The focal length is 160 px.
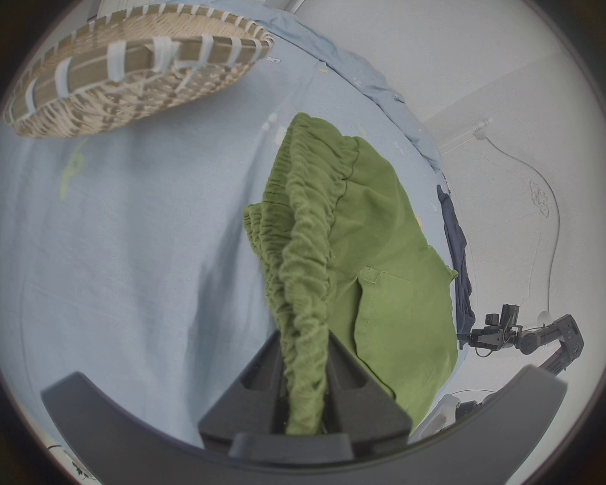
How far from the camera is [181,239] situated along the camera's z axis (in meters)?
0.089

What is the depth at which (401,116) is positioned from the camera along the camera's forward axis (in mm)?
493

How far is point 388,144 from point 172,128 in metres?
0.443

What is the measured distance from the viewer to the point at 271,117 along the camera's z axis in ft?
0.498

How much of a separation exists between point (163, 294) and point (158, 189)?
2.70 inches

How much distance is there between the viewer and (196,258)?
0.091 meters

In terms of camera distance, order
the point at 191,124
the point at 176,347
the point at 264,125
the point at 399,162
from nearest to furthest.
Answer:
the point at 176,347
the point at 191,124
the point at 264,125
the point at 399,162

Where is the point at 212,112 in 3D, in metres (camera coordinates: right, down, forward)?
(-0.084, -0.122, 0.116)

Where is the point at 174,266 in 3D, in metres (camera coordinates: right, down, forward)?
(-0.078, 0.015, 0.083)

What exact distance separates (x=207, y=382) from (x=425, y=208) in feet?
1.754

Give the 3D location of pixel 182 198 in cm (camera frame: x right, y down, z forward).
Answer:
(-8.1, -3.0, 9.3)

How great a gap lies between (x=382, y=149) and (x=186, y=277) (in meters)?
0.404

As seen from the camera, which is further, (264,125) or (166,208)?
(264,125)

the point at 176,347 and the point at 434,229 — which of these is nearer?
the point at 176,347

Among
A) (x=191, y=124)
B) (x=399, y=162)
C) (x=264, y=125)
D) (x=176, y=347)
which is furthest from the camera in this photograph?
(x=399, y=162)

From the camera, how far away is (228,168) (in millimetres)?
115

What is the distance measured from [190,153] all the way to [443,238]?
649 mm

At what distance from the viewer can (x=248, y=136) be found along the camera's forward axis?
131mm

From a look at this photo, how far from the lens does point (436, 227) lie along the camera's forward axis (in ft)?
1.337

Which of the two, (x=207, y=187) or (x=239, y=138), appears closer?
(x=207, y=187)

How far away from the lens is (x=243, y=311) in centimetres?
9.9

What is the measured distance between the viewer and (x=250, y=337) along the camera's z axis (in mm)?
97

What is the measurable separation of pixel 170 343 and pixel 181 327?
1.3 cm
